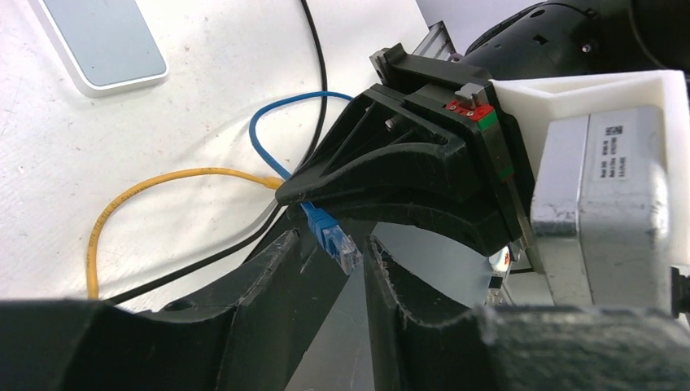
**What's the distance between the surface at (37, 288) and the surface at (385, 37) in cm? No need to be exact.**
56

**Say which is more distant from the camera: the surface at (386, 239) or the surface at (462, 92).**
surface at (386, 239)

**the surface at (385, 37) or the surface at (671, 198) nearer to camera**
surface at (671, 198)

